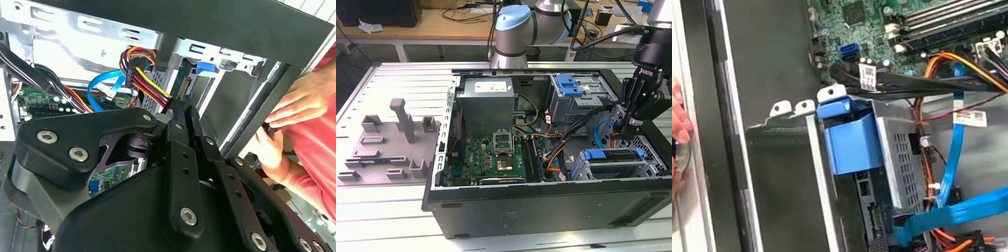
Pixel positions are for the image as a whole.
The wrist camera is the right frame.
How far do you reckon the point at column 815, row 48 is from the case wall at column 745, row 27?
a. 10 inches b. 5 inches
Answer: b
Tell me the distance from the camera to the case wall at column 745, row 27.
a. 10 inches b. 18 inches
Answer: a
From the camera's point of view, is the point at column 707, row 171 more than 20 inches away?
a. Yes b. No
Answer: b
Compare the point at column 815, row 48 with the point at column 960, row 32: which one is closer to the camera?
a. the point at column 815, row 48 b. the point at column 960, row 32
Answer: b
In terms of distance to the camera, which is greater: the point at column 722, row 250 or the point at column 980, row 45?
a. the point at column 980, row 45 b. the point at column 722, row 250
Answer: a
Is the point at column 827, row 26 more in the foreground than the point at column 847, row 103?
a. Yes b. No
Answer: b
